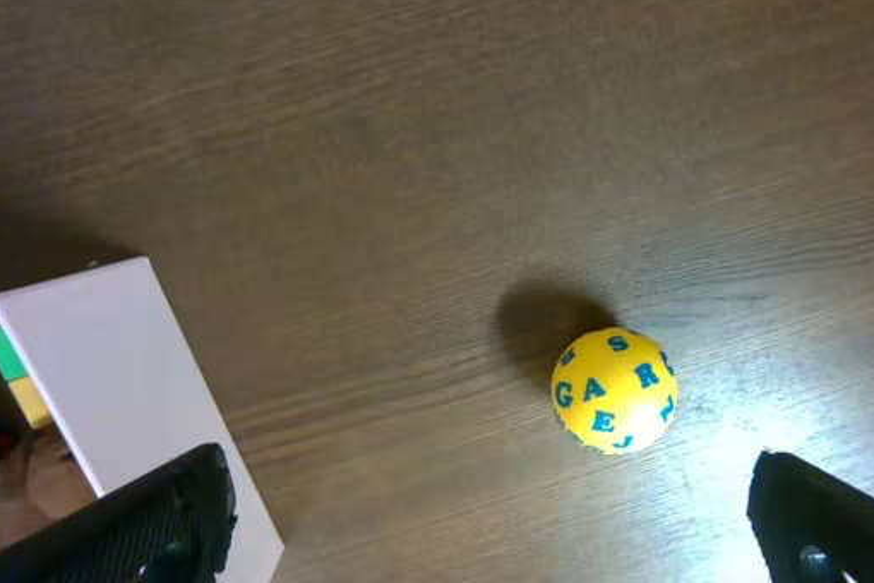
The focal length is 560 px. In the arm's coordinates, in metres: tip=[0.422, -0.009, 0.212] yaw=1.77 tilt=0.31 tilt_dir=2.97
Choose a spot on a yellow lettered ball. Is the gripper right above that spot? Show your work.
Yellow lettered ball: at (616, 384)
Spot straight below the gripper: (455, 280)
Gap right in the image ≈ 0.074 m
Gap up in the image ≈ -0.042 m
Image right, in the arm's axes = (cos(yaw), sin(yaw)) = (cos(1.77), sin(1.77)) = (-0.198, 0.980)
Image up, in the arm's axes = (-sin(yaw), cos(yaw)) = (-0.980, -0.198)
Move = gap right · image right + gap up · image up = 0.074 · (-0.198, 0.980) + (-0.042) · (-0.980, -0.198) = (0.027, 0.081) m
Goal = tip + move = (0.422, -0.009) + (0.027, 0.081) = (0.449, 0.072) m
Length of the move = √(0.027² + 0.081²) = 0.085 m
Lined up (within 0.02 m)? 0.085 ≥ 0.02, so no
